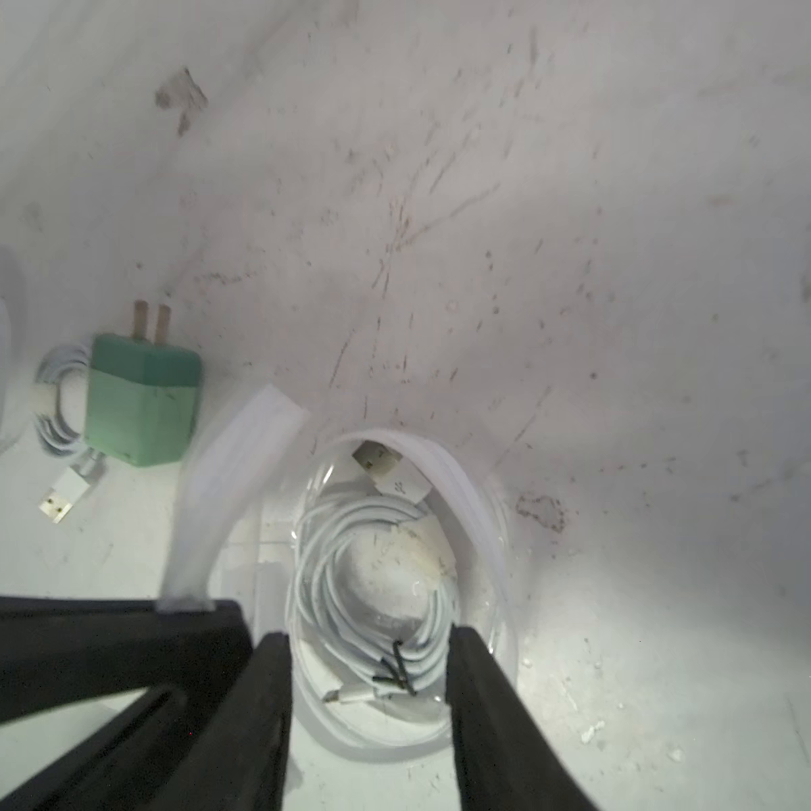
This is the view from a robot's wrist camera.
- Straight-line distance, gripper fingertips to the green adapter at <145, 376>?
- 133 mm
